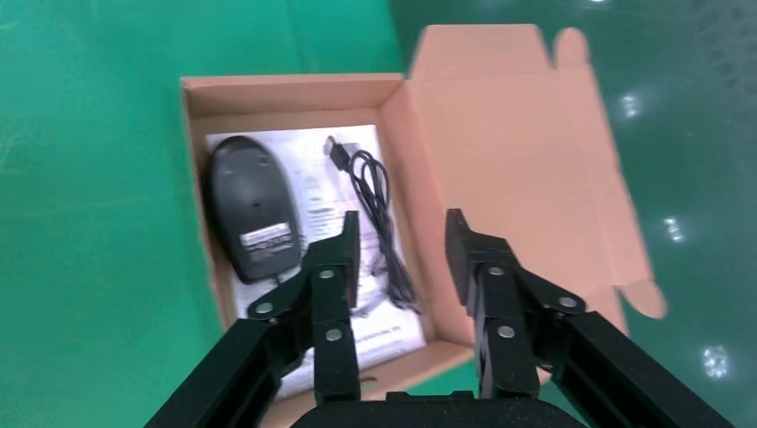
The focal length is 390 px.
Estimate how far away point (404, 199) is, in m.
0.360
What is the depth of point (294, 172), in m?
0.325
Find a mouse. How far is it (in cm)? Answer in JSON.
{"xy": [248, 195], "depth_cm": 28.5}
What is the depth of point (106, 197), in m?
0.271
